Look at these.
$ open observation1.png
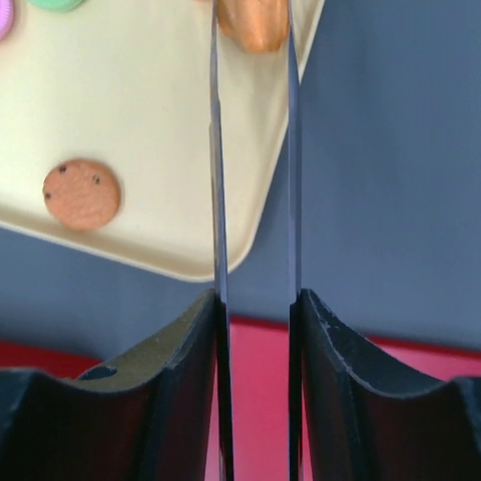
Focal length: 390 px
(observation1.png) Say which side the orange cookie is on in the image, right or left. Left.
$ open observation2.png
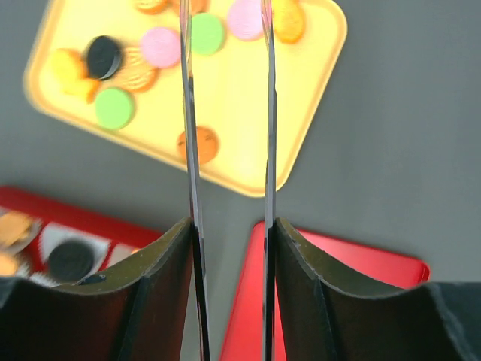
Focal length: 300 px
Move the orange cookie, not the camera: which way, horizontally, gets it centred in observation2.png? Right.
